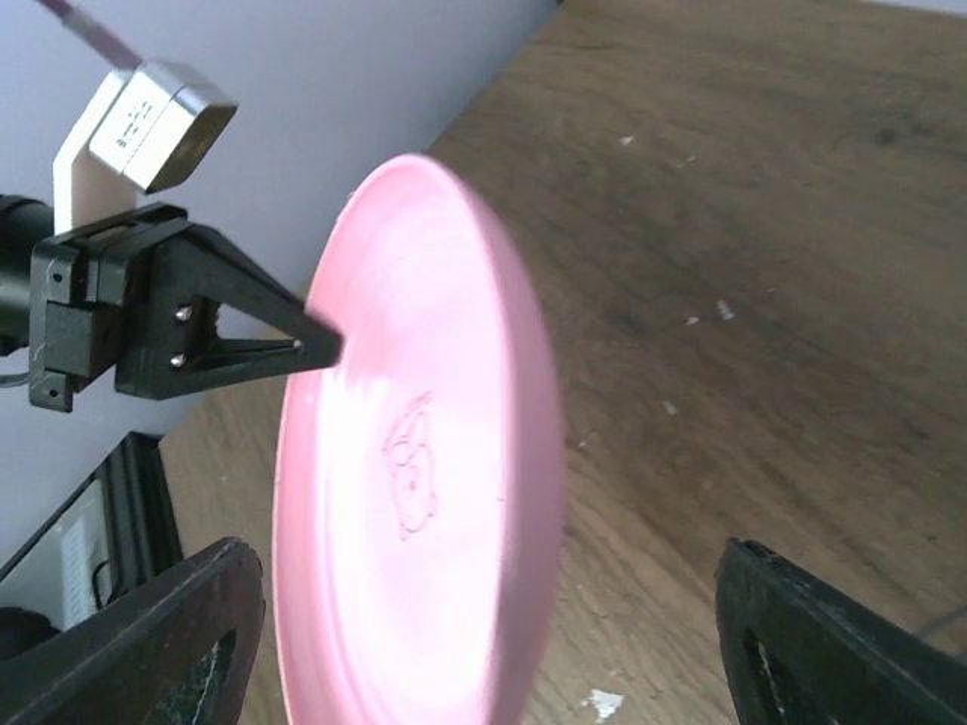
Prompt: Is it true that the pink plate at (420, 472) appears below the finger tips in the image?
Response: no

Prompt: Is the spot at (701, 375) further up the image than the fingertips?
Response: yes

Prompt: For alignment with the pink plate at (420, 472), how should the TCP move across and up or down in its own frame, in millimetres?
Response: 22 millimetres to the left, 42 millimetres down

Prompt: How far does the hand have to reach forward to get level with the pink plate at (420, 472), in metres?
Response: 0.086 metres

